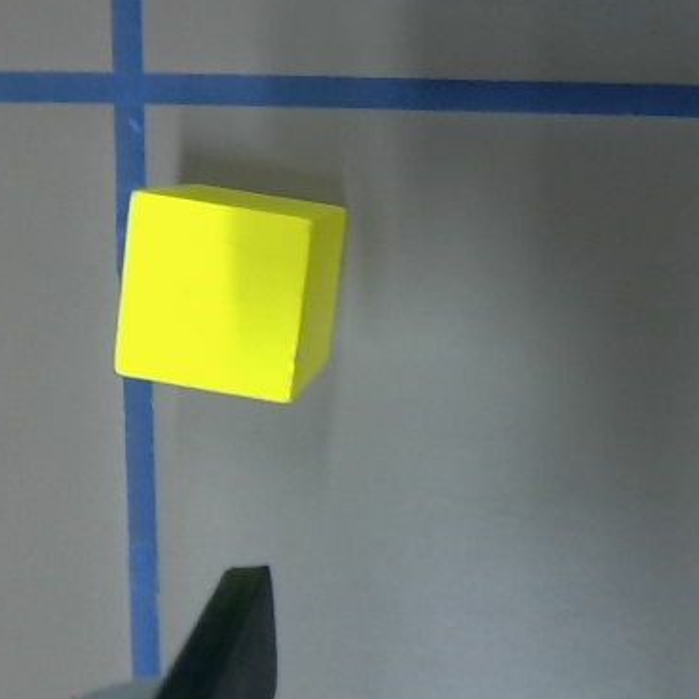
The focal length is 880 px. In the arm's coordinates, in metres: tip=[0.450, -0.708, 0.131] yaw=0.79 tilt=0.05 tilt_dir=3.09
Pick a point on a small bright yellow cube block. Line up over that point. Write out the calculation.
Small bright yellow cube block: pixel (228, 276)
Spot straight below the gripper: (524, 412)
Error right in the image ≈ -0.080 m
Error up in the image ≈ 0.051 m
Image right, in the arm's axes = (cos(yaw), sin(yaw)) = (cos(0.79), sin(0.79)) = (0.704, 0.710)
Image up, in the arm's axes = (-sin(yaw), cos(yaw)) = (-0.710, 0.704)
Move = error right * image right + error up * image up = -0.080 * (0.704, 0.710) + 0.051 * (-0.710, 0.704) = (-0.093, -0.021) m
New position = tip + move = (0.450, -0.708) + (-0.093, -0.021) = (0.357, -0.729) m
Distance to move = sqrt((-0.093)^2 + (-0.021)^2) = 0.095 m
Lined up already (within 0.02 m)? 0.095 >= 0.02, so no
